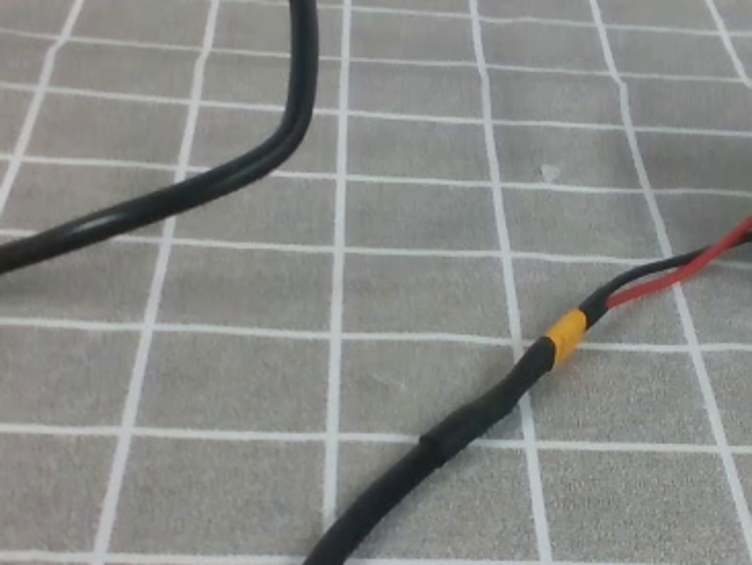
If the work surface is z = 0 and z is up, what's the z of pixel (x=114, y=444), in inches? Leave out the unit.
0.0
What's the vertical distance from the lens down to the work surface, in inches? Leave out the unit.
8.3
